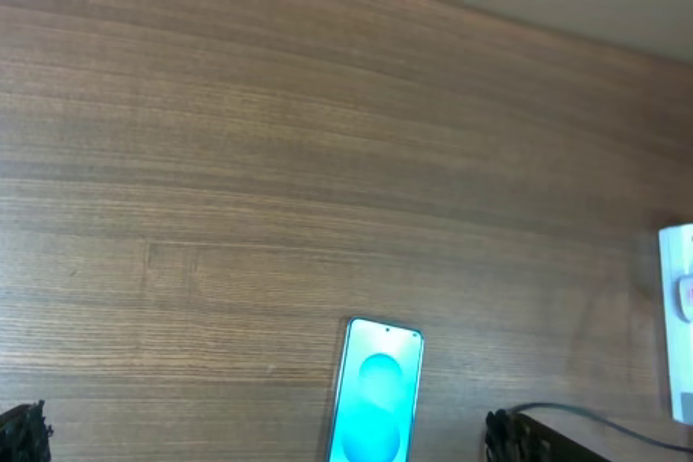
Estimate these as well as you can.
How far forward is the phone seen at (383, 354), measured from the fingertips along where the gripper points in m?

About 0.256 metres

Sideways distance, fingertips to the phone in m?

0.089 metres to the right

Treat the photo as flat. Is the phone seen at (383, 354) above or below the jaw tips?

Above

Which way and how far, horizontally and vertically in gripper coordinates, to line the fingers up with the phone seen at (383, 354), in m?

0.089 metres to the right and 0.172 metres down

